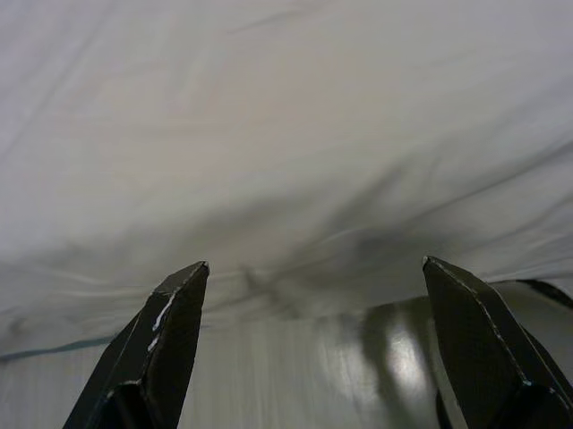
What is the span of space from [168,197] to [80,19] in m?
0.148

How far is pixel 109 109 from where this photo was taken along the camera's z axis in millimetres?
193

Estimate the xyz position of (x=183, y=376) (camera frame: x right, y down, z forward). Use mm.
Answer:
(-25, 39, 86)

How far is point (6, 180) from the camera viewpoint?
20.0 cm

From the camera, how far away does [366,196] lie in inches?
6.51

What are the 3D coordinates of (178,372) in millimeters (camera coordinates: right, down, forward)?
(-25, 36, 83)

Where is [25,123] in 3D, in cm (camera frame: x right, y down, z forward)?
(-15.2, -5.2, 20.9)

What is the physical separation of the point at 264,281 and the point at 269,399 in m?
0.436

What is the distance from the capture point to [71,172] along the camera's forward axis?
18.8cm

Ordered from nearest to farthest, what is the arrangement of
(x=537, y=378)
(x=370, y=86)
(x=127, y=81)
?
(x=537, y=378) → (x=370, y=86) → (x=127, y=81)

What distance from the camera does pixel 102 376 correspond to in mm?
68

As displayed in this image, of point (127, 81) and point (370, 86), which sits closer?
point (370, 86)

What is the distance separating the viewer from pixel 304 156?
0.514 feet

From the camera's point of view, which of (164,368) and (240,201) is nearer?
(164,368)

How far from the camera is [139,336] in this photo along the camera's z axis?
0.075 meters

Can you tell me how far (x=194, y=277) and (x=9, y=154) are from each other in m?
0.177

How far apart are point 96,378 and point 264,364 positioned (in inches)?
22.76

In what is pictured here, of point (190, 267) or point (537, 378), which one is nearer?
point (537, 378)

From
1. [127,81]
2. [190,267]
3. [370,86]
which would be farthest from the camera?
[127,81]

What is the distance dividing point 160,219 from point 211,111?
2.32 inches

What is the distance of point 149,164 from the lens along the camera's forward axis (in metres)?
0.176

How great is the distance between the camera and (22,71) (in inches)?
8.96

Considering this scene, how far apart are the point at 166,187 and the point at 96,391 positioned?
119 mm
